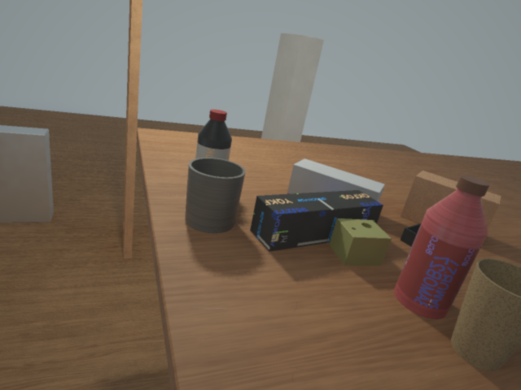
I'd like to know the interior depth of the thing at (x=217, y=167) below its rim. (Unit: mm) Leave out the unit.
86
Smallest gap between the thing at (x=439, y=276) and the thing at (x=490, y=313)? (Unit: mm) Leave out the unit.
14
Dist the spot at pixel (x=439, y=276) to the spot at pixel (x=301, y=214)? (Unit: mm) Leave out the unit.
186
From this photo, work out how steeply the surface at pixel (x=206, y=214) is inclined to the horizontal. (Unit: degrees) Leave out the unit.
88
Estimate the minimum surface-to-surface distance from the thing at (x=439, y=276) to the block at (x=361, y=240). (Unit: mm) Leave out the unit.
42
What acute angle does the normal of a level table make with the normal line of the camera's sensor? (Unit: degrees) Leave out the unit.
67
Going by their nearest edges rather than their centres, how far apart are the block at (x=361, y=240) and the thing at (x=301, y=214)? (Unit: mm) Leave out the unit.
4
